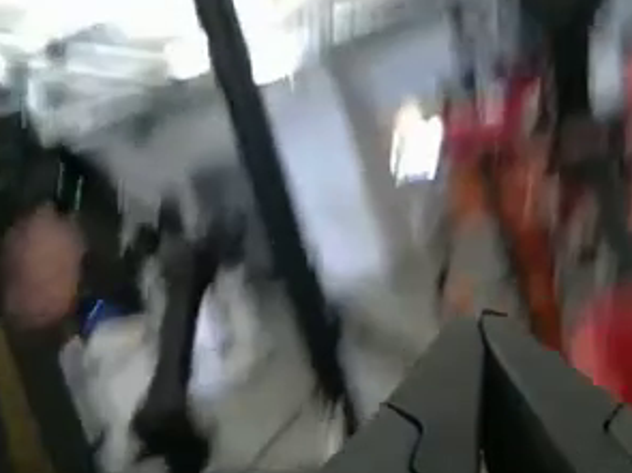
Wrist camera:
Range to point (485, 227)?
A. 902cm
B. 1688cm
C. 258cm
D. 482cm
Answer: C
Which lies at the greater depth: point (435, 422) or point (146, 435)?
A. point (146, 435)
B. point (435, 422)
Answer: A
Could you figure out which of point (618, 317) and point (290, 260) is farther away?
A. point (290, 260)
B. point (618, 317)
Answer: A
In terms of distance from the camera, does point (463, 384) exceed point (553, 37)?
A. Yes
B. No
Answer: B
